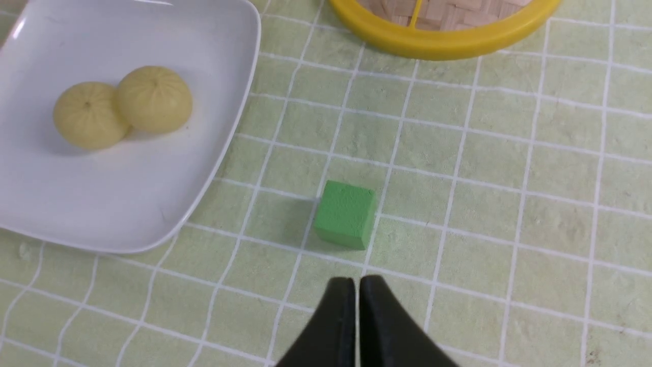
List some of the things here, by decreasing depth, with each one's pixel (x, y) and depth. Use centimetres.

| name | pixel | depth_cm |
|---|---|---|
| yellow rimmed basket | [422, 29] | 37.7 |
| white tray | [133, 195] | 36.7 |
| yellow potato | [86, 114] | 35.5 |
| yellow potato | [156, 100] | 35.3 |
| green block | [345, 215] | 30.7 |

